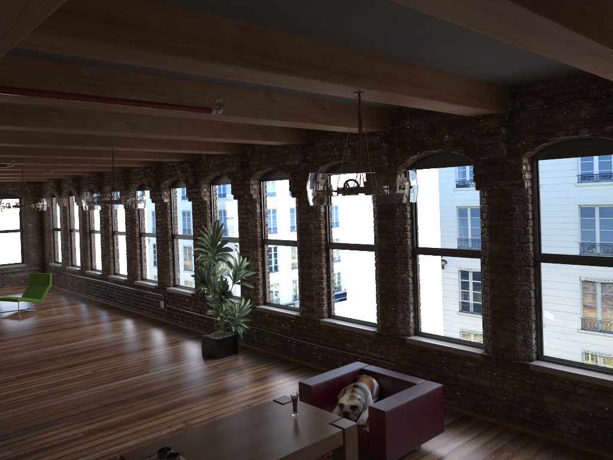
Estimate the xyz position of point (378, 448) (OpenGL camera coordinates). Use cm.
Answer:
(60, -203, -442)

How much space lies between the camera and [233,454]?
12.5 ft

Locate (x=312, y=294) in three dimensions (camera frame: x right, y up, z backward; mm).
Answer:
(88, -1253, -7426)

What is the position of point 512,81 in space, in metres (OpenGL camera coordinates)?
(1.91, 1.15, -4.92)

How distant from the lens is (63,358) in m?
8.30

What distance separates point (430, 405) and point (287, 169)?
3971mm

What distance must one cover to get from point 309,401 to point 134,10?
12.5 feet

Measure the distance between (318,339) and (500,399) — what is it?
105 inches

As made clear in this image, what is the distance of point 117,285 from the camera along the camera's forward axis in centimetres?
1230

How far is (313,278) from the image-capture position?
7413 mm

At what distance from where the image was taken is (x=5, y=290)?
1540 cm

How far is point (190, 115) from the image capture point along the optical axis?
4.64m

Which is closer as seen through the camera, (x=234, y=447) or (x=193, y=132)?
(x=234, y=447)

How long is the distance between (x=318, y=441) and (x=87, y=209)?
4.44m

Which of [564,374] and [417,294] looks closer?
[564,374]

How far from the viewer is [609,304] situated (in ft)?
15.7

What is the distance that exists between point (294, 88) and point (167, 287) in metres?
7.87

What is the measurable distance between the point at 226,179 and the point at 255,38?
20.3 ft

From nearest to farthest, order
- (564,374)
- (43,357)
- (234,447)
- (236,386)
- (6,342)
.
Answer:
(234,447)
(564,374)
(236,386)
(43,357)
(6,342)

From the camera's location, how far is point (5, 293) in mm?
14966

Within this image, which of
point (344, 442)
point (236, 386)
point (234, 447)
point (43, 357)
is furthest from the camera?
point (43, 357)

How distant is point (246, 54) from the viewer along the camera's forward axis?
3054mm

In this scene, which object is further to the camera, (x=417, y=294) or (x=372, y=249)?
(x=372, y=249)
